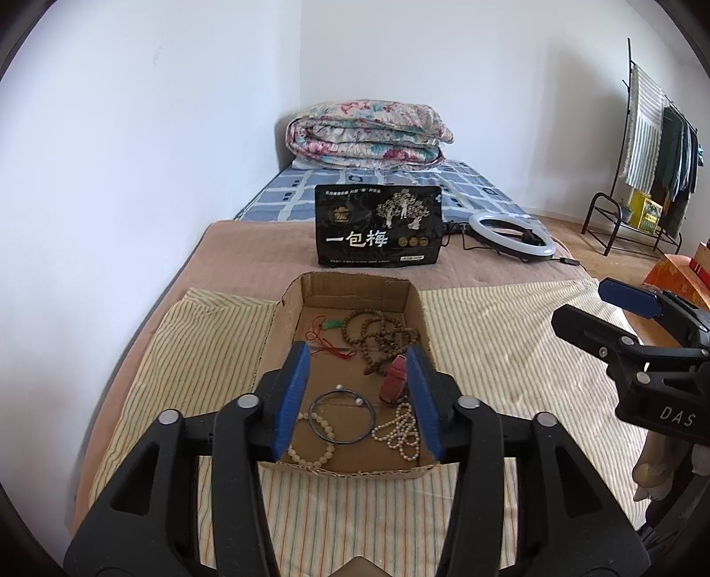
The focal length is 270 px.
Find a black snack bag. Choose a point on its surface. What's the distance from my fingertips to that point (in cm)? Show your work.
Where the fingertips would meet: pixel (355, 351), depth ≈ 13.1 cm
Black snack bag: pixel (376, 227), depth ≈ 49.2 cm
Forward = object depth - fingertip depth = 49.2 - 13.1 = 36.1 cm
Right of the fingertips ≈ 3.9 cm
Down from the fingertips ≈ -13.1 cm
Distance = √(forward² + right² + down²) = √(36.1² + 3.9² + (-13.1)²) = 38.6 cm
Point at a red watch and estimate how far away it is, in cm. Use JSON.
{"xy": [394, 377], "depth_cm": 25.9}
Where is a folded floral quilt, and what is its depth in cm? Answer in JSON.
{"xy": [368, 133], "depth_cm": 107.5}
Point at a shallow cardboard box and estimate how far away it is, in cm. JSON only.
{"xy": [401, 293], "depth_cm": 38.6}
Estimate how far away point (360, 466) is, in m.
0.23
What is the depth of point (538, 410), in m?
0.27
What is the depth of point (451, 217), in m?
0.76
